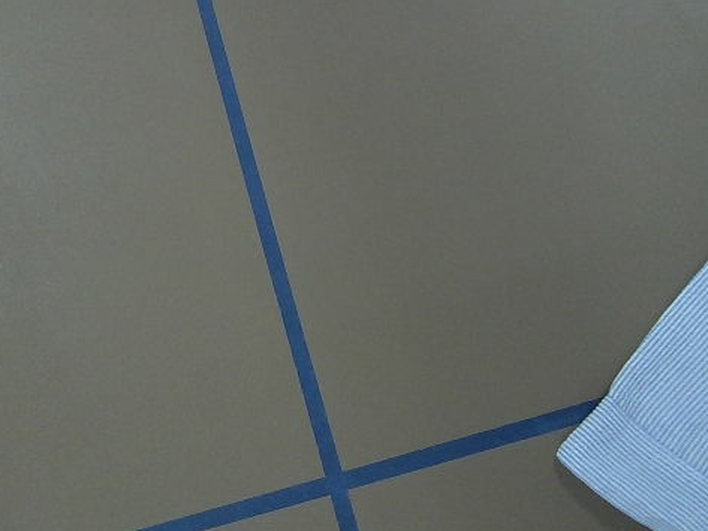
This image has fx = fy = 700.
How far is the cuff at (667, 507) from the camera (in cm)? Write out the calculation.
Physical size ≈ 3.8 cm
Edge pixels: (651, 527), (697, 472)
Size in pixels = √((697 - 651)² + (527 - 472)²) = 72 px
Distance = focal length · physical size / size in pixels = 700 · 3.8 / 72 = 36.9 cm
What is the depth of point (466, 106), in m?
0.428
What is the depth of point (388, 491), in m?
0.385
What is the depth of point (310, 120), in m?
0.440
